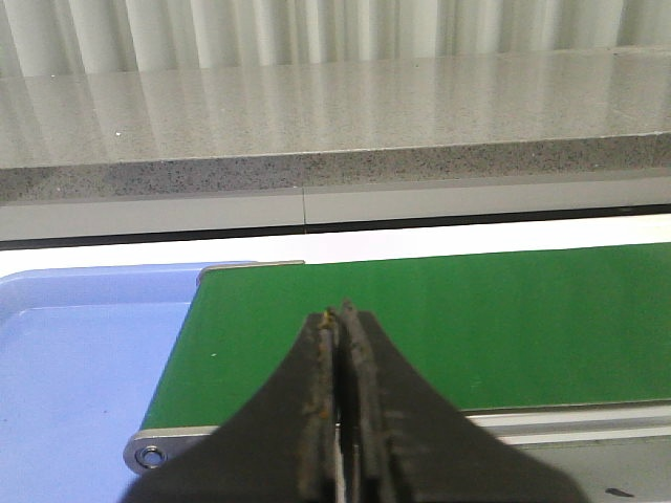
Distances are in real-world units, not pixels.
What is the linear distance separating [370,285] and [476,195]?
25.9cm

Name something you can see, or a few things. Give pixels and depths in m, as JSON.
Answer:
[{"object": "belt", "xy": [472, 315], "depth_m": 0.314}, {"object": "light blue tray", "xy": [73, 357], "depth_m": 0.398}]

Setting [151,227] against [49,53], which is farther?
[49,53]

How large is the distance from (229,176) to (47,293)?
0.647ft

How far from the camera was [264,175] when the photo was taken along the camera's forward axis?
1.768 ft

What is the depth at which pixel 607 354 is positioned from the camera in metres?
0.280

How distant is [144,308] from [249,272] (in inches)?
5.41

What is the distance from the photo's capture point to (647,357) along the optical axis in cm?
27.6

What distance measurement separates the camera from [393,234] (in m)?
0.556

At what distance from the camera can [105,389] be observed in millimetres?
368

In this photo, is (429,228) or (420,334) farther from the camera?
(429,228)

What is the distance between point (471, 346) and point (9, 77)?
1.069 meters

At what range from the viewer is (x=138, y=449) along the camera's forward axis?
9.57 inches

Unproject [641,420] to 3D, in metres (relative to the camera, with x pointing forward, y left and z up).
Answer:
(0.254, -0.148, -0.093)

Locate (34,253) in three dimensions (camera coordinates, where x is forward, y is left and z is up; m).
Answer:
(0.553, 0.320, -0.024)

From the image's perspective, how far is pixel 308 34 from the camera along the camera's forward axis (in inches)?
39.34

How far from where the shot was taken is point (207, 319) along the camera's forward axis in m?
0.321

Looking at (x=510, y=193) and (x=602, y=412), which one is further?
(x=510, y=193)
